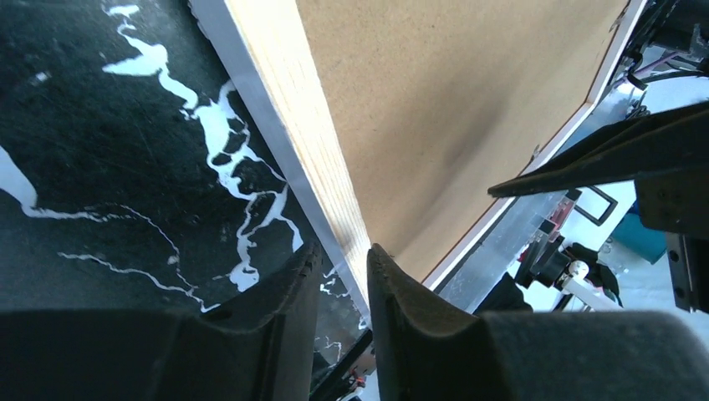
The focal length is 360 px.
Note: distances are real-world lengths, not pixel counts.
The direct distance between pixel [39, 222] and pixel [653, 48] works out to 68 centimetres.
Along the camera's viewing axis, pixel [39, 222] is 8 centimetres out.
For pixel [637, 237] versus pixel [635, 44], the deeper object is pixel [637, 237].
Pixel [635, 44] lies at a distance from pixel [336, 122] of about 49 centimetres.
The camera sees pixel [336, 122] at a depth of 12 centimetres.
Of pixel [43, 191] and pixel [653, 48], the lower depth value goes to pixel [43, 191].
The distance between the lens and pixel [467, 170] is 24 centimetres.
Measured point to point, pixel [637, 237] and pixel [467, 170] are 260 centimetres apart.
